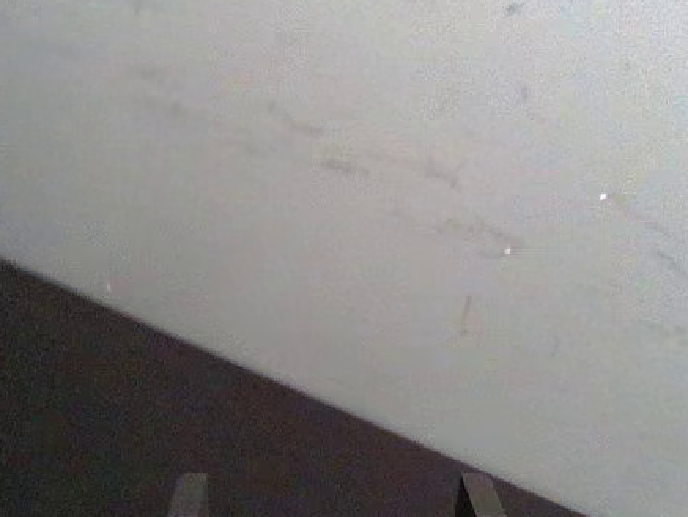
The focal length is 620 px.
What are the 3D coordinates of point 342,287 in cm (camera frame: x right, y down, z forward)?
(-0.1, 2.0, 42.7)

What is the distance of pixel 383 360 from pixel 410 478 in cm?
8.2

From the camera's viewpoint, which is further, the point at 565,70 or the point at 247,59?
the point at 247,59

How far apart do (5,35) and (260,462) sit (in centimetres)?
34.4

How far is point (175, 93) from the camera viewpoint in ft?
1.361

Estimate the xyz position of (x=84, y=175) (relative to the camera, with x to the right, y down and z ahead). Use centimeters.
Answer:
(-19.0, -6.1, 44.7)

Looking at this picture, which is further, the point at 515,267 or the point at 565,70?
the point at 515,267

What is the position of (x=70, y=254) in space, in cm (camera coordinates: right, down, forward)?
(-21.2, -0.3, 46.8)

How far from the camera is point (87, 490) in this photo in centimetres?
30.6

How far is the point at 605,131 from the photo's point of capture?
36.6cm

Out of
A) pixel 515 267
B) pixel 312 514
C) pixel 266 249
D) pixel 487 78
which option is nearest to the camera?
pixel 312 514

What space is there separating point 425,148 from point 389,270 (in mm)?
82

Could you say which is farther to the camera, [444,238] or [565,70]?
[444,238]

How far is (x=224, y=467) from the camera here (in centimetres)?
35.3

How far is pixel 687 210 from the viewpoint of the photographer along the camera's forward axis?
368 mm

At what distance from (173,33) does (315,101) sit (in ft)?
0.340

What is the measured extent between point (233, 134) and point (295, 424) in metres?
0.198

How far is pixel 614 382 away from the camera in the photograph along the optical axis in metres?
0.406

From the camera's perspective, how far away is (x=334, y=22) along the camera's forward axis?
38.2cm

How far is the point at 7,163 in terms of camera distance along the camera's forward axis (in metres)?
0.458

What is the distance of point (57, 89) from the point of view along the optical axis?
432 mm

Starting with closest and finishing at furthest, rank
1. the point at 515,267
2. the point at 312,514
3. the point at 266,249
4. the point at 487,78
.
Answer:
the point at 312,514 < the point at 487,78 < the point at 515,267 < the point at 266,249

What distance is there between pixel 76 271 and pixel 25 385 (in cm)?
13.4
